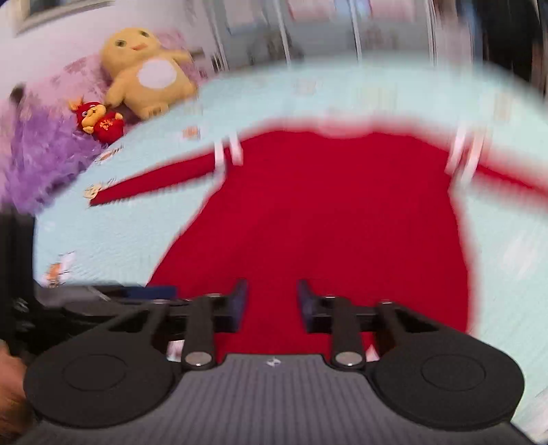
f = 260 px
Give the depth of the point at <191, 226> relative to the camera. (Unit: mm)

389 millimeters, roughly.

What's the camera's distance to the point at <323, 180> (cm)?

Maybe 41.0 centimeters.

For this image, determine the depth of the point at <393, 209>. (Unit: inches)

I'd estimate 13.1 inches.

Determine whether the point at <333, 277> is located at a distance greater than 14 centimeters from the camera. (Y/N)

Y.

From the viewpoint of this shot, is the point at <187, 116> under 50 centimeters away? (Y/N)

N.

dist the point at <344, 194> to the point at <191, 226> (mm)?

Just about 241 millimeters.

